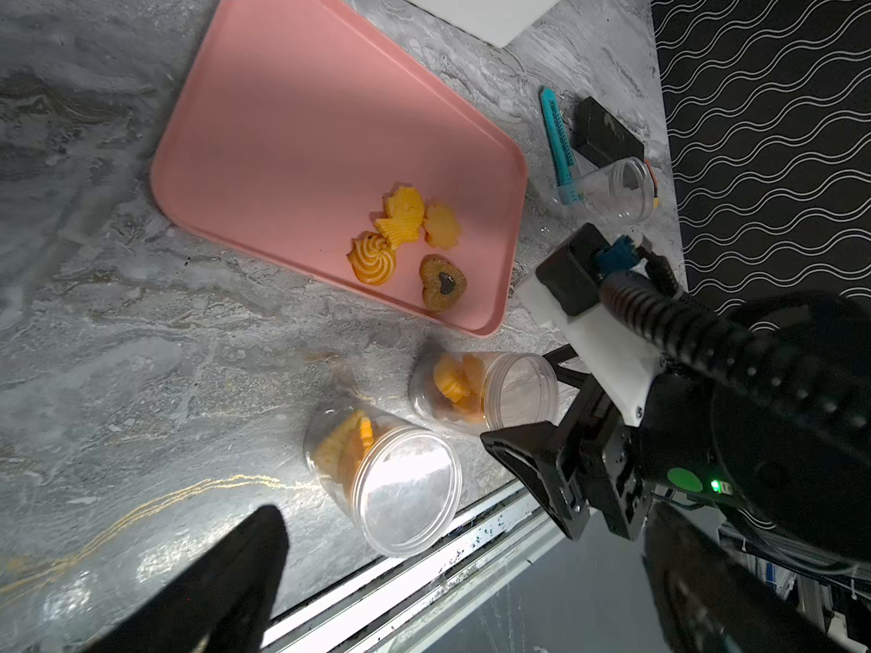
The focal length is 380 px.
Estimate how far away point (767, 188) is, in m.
0.64
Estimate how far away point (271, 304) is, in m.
0.28
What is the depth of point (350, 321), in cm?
31.2
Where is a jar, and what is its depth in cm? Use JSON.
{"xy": [478, 392], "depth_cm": 28.7}
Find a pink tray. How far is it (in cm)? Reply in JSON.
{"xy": [310, 119], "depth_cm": 30.0}
